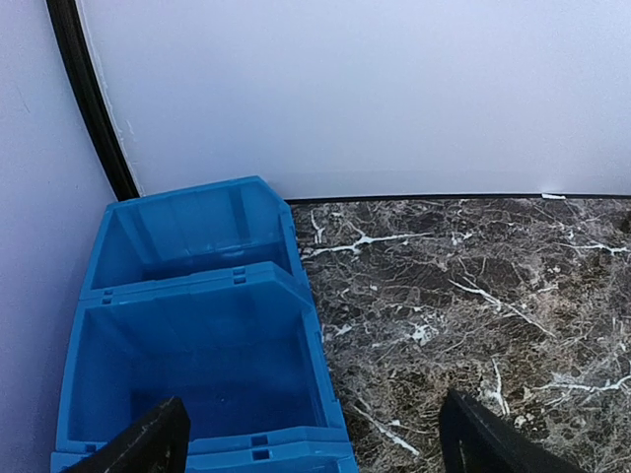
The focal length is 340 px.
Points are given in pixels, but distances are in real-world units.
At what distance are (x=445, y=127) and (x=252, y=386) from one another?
456 millimetres

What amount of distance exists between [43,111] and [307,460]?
1.571 feet

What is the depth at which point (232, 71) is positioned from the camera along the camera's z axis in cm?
41.5

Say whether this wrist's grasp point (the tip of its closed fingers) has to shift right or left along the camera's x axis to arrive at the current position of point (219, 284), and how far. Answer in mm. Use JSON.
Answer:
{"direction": "left", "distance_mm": 82}

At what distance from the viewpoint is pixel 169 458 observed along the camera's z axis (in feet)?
0.25

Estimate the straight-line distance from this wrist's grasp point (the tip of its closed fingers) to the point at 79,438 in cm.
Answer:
25.3

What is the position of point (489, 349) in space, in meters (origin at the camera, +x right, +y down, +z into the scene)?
(0.218, 0.133, 0.349)

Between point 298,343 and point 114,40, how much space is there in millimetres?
467

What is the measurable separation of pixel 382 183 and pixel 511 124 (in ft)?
0.82

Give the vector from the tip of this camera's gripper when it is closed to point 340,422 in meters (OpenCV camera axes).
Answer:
(0.025, 0.095, 0.154)

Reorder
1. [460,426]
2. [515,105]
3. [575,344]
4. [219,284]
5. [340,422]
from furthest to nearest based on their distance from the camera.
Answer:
[515,105] → [575,344] → [219,284] → [340,422] → [460,426]

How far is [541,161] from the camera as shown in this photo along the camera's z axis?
52.4 cm

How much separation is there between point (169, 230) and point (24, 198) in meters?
0.20

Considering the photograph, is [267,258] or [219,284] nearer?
[219,284]

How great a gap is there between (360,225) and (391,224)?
0.05 m

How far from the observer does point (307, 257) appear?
464mm

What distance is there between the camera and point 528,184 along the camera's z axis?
0.56 meters

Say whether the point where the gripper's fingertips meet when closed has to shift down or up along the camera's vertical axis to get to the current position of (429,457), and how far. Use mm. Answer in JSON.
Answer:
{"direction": "down", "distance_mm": 163}

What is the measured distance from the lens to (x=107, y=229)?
1.190ft

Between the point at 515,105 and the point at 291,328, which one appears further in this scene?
the point at 515,105

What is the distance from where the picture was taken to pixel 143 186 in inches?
21.57

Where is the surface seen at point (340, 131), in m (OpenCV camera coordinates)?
(0.050, -0.160, 0.490)

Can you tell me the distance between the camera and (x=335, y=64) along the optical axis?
414 mm

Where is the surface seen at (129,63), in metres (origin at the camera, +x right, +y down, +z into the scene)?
(-0.251, -0.247, 0.390)

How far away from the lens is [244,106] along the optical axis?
455 millimetres

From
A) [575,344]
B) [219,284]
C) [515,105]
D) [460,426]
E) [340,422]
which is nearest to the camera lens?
[460,426]
